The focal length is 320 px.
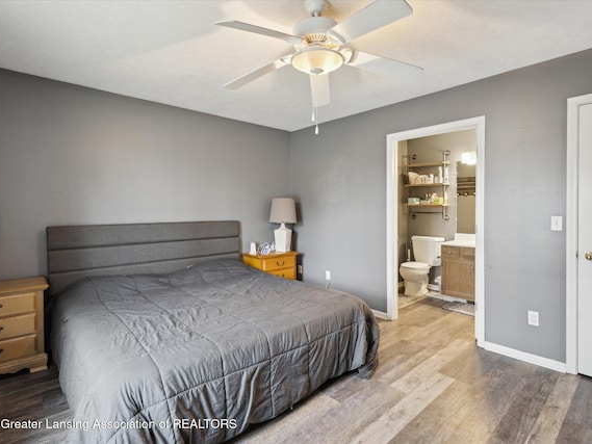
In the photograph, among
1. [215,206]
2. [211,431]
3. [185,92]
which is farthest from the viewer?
[215,206]

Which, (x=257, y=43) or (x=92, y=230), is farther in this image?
(x=92, y=230)

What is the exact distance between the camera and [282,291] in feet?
9.12

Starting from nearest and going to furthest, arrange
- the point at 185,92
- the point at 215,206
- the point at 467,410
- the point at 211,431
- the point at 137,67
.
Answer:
the point at 211,431 → the point at 467,410 → the point at 137,67 → the point at 185,92 → the point at 215,206

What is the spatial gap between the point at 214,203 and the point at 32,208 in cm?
176

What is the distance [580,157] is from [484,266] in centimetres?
113

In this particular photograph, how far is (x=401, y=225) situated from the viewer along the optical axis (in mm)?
5252

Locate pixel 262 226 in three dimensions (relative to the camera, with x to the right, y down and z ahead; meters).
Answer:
(-0.47, 0.06, 4.53)

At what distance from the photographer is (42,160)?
9.52ft

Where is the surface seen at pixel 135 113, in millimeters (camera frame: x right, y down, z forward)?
(-1693, -1145, 3399)

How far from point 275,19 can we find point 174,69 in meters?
1.14

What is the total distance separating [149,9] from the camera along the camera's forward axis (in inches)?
73.7

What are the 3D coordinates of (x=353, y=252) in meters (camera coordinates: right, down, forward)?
(0.73, 0.39, 4.07)

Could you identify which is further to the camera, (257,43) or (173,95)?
(173,95)

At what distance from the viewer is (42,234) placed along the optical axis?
115 inches

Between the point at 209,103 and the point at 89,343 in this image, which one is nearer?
the point at 89,343

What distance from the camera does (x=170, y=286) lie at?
3.08m

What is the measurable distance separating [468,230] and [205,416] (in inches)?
180

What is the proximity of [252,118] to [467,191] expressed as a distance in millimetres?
3406

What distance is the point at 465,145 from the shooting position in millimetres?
4863

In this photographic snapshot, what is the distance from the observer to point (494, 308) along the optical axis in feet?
9.45

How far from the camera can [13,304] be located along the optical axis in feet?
8.12

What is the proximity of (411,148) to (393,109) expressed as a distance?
6.42 ft
